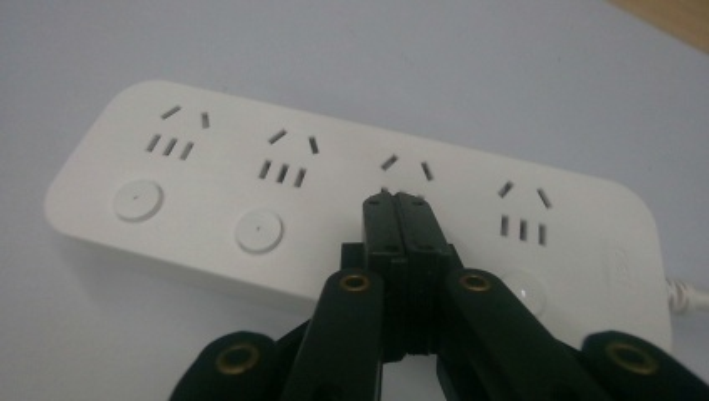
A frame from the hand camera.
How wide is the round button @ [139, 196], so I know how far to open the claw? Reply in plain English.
About 0.015 metres across.
